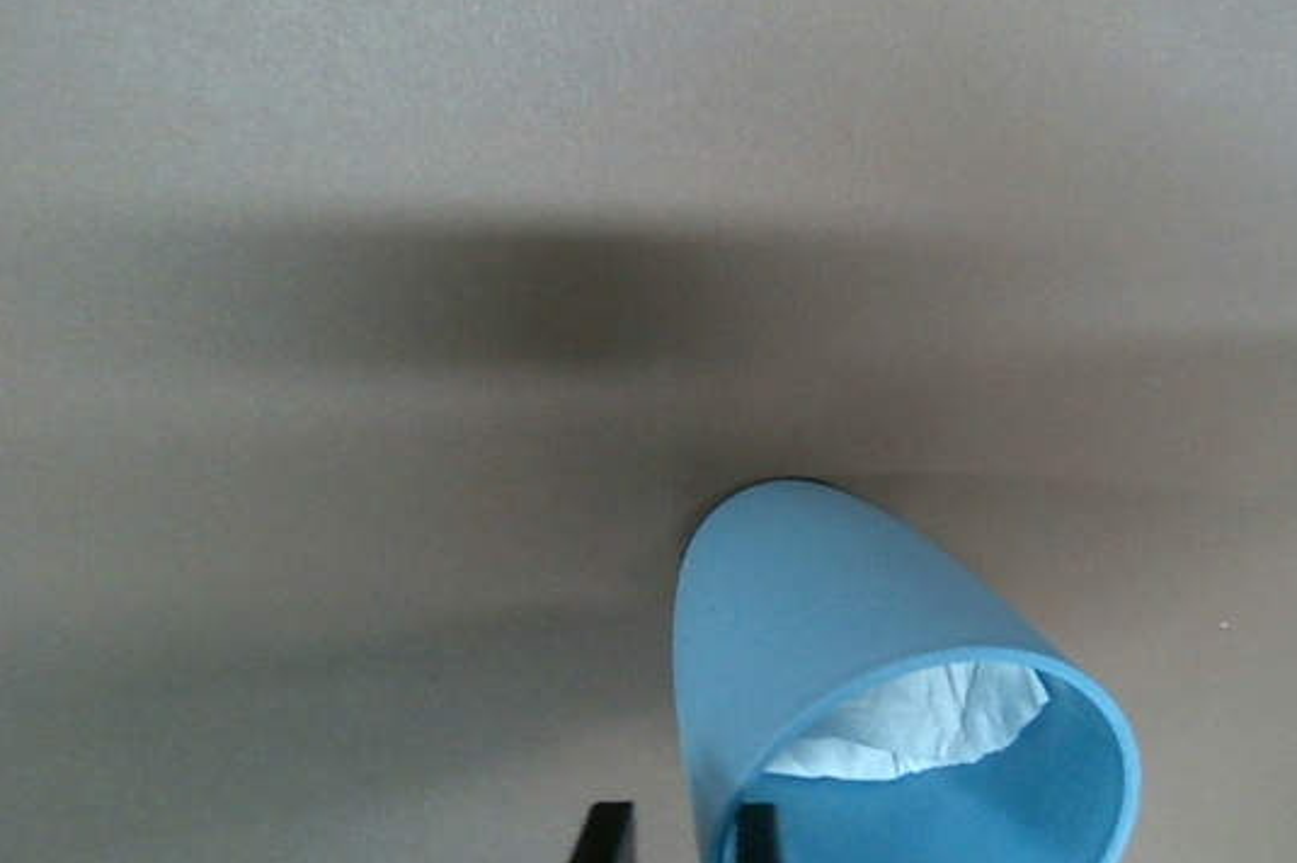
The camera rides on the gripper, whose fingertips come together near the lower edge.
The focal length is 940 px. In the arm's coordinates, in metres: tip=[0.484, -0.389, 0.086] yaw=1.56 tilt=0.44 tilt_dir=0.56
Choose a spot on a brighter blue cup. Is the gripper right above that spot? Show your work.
Brighter blue cup: pixel (813, 597)
Spot straight below the gripper: (609, 580)
Offset right in the picture ~ 0.035 m
Offset up in the picture ~ 0.028 m
Picture right, in the arm's axes = (cos(yaw), sin(yaw)) = (cos(1.56), sin(1.56)) = (0.011, 1.000)
Picture up, in the arm's axes = (-sin(yaw), cos(yaw)) = (-1.000, 0.011)
Move = offset right * picture right + offset up * picture up = 0.035 * (0.011, 1.000) + 0.028 * (-1.000, 0.011) = (-0.028, 0.035) m
New position = tip + move = (0.484, -0.389) + (-0.028, 0.035) = (0.456, -0.354) m
Distance to move = sqrt((-0.028)**2 + 0.035**2) = 0.045 m
Lined up (within 0.02 m)? 0.045 >= 0.02, so no
